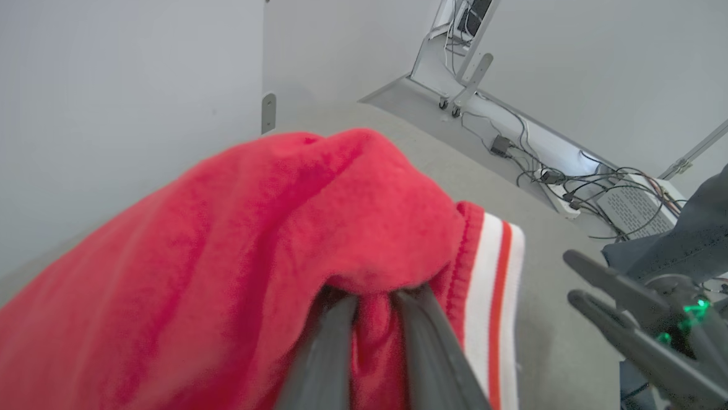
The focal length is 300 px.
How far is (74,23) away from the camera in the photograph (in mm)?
263

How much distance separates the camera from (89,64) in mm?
292

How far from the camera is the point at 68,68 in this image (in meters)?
0.280

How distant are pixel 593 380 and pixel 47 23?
59.1cm

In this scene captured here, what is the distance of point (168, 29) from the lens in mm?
334

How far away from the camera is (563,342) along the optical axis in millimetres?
297

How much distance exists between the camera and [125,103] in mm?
341

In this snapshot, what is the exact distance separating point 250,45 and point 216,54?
0.183ft

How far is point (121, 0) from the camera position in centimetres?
28.3

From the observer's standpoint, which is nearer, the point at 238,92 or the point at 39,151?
the point at 39,151

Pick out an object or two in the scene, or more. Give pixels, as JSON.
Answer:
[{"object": "red cloth", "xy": [240, 248]}, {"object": "wheeled stand", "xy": [469, 87]}]

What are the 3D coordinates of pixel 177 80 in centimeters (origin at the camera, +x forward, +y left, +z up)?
(37.8, 23.1, 15.4)

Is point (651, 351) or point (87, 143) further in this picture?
point (87, 143)

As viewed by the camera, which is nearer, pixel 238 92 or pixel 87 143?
pixel 87 143

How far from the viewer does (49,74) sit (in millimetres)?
270

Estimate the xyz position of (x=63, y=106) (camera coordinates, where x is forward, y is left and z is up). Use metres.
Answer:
(0.294, 0.295, 0.096)

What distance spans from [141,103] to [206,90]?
3.35 inches

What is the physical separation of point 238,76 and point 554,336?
0.515 metres
